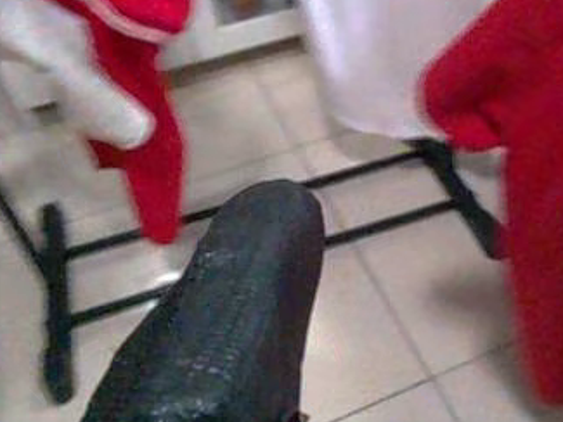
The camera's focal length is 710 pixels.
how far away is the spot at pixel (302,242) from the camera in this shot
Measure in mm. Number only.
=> 86
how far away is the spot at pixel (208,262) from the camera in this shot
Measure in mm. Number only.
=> 77
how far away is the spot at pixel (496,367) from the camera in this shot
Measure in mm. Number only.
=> 941
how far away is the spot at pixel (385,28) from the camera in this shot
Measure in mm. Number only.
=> 943
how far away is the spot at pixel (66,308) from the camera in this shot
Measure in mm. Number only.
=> 1066
